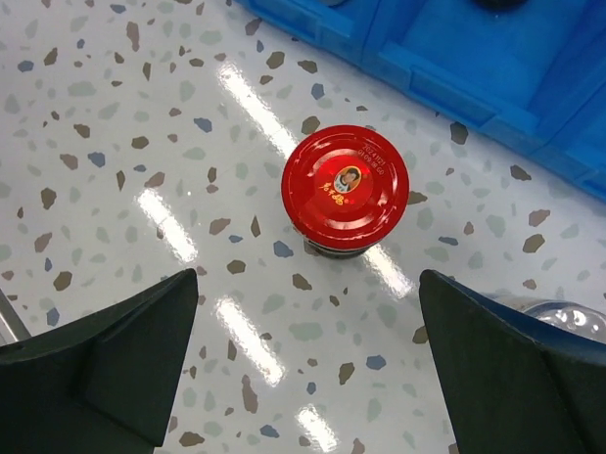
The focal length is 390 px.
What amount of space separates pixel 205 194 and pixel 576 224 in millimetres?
318

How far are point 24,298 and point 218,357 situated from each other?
0.182m

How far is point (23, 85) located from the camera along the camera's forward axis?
0.370 meters

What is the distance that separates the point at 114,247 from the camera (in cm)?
34.2

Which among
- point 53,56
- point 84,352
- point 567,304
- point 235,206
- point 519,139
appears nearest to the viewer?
point 84,352

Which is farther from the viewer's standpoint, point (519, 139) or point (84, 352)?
point (519, 139)

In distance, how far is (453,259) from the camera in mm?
319

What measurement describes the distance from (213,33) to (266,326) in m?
0.273

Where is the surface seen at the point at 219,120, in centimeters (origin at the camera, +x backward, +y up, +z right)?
(-35.1, 9.6, -7.5)

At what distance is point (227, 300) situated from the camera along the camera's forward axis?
1.077ft

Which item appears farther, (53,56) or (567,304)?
(53,56)

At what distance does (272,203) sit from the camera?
33.7 cm

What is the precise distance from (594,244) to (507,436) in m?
0.307

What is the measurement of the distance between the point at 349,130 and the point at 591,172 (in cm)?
19.9

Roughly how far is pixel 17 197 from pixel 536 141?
44.2 cm

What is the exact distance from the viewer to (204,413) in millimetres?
317

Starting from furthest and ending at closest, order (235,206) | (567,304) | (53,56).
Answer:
(53,56) > (235,206) > (567,304)

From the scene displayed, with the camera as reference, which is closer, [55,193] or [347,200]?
[347,200]

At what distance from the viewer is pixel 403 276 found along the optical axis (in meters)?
0.320

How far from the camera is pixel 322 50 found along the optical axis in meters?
0.353

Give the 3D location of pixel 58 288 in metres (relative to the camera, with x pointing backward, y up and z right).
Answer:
(-0.340, -0.054, -0.216)

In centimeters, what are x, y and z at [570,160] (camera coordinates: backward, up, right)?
(-27.5, 4.8, 19.5)

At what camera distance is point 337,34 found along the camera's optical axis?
0.297 m
